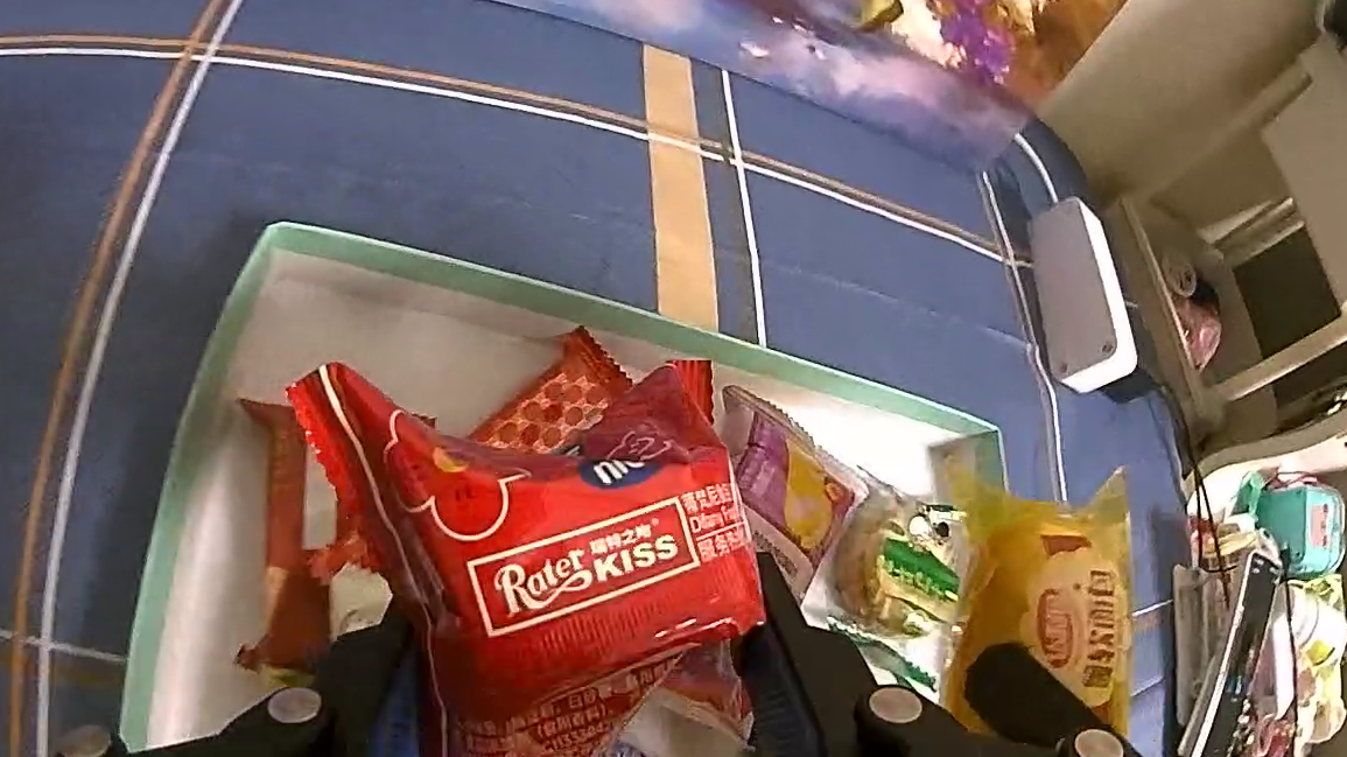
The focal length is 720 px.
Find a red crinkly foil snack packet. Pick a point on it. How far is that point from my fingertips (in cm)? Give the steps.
Where the fingertips would meet: at (584, 572), depth ≈ 13.1 cm
Red crinkly foil snack packet: at (553, 583), depth ≈ 8.9 cm
Ahead = object depth - fingertip depth = 8.9 - 13.1 = -4.2 cm
Right of the fingertips ≈ -0.4 cm
Down from the fingertips ≈ -0.9 cm
Distance = √(ahead² + right² + down²) = √((-4.2)² + (-0.4)² + (-0.9)²) = 4.3 cm
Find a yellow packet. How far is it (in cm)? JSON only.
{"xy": [1052, 573], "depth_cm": 14.9}
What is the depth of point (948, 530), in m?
0.254
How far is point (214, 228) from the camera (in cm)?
21.8
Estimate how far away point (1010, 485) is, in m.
0.309
